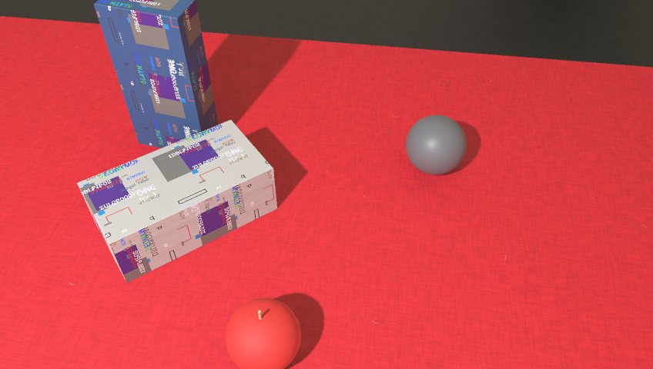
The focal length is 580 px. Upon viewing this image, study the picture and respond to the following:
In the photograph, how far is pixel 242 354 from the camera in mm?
462

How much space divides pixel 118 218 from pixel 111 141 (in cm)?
19.8

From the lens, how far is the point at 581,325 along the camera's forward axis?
528mm

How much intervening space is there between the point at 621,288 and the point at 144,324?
0.451 m

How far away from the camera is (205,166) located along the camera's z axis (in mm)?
580

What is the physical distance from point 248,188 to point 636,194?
42.4cm

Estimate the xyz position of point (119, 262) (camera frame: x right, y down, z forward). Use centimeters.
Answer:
(-19.1, 7.2, 53.6)

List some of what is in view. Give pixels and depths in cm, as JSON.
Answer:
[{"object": "box", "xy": [159, 67], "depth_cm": 59.4}, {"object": "ball", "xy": [436, 144], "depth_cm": 61.1}]

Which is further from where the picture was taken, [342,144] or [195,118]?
[342,144]

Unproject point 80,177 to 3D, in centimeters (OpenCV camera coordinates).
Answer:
(-27.9, -0.7, 65.7)

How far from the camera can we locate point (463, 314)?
1.758 ft

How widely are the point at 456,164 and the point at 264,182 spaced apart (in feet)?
0.685

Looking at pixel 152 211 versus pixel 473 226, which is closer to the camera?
pixel 152 211

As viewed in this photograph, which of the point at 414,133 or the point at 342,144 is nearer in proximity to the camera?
the point at 414,133

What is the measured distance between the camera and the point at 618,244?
0.591 m

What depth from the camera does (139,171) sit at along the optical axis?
1.887ft

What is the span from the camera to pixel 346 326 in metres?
0.528

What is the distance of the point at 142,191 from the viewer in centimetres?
55.6
